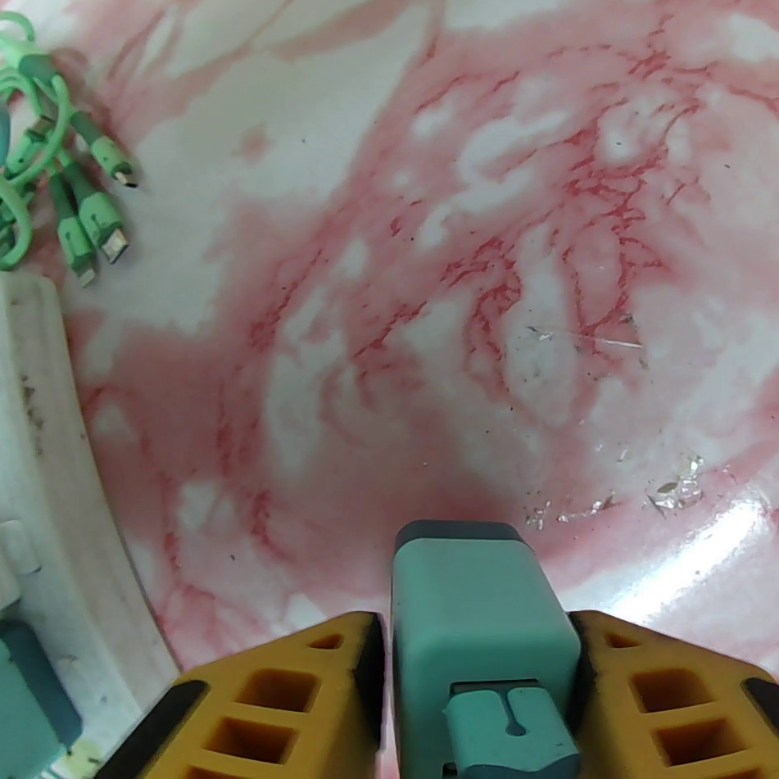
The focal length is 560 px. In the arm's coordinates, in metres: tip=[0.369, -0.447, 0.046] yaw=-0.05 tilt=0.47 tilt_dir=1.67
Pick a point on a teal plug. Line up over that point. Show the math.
Teal plug: pixel (464, 571)
Spot straight below the gripper: (440, 617)
Gap right in the picture ≈ 0.004 m
Gap up in the picture ≈ 0.011 m
Picture right, in the arm's axes = (cos(yaw), sin(yaw)) = (cos(-0.05), sin(-0.05)) = (0.999, -0.050)
Picture up, in the arm's axes = (-sin(yaw), cos(yaw)) = (0.050, 0.999)
Move = gap right × picture right + gap up × picture up = 0.004 × (0.999, -0.050) + 0.011 × (0.050, 0.999) = (0.005, 0.011) m
New position = tip + move = (0.369, -0.447) + (0.005, 0.011) = (0.374, -0.436) m
Length of the move = √(0.005² + 0.011²) = 0.012 m
Lined up to begin with (within 0.02 m)? 0.012 < 0.02, so yes
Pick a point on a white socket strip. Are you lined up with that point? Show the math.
White socket strip: pixel (26, 431)
Spot straight below the gripper: (440, 617)
Gap right in the picture ≈ -0.106 m
Gap up in the picture ≈ 0.028 m
Picture right, in the arm's axes = (cos(yaw), sin(yaw)) = (cos(-0.05), sin(-0.05)) = (0.999, -0.050)
Picture up, in the arm's axes = (-sin(yaw), cos(yaw)) = (0.050, 0.999)
Move = gap right × picture right + gap up × picture up = -0.106 × (0.999, -0.050) + 0.028 × (0.050, 0.999) = (-0.104, 0.033) m
New position = tip + move = (0.369, -0.447) + (-0.104, 0.033) = (0.265, -0.414) m
Length of the move = √((-0.104)² + 0.033²) = 0.109 m
Lined up (within 0.02 m)? 0.109 ≥ 0.02, so no
